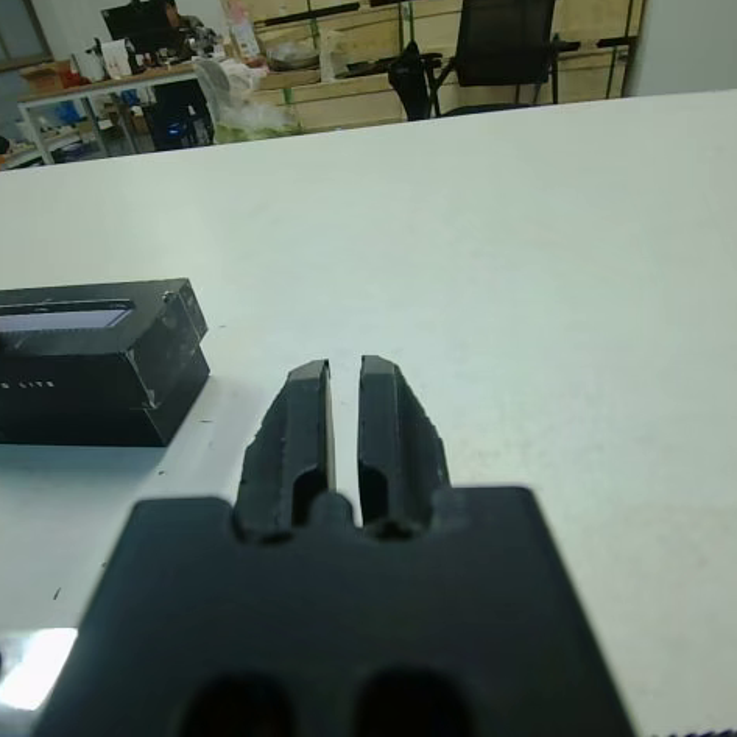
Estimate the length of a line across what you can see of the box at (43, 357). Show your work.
Real size ≈ 6.7 cm
Endpoints: (39, 287), (49, 444)
Size in the image = √((49 - 39)² + (444 - 287)²) = 157 px
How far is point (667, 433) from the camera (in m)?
0.151
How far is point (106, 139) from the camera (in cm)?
355.9
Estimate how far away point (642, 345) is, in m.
0.187
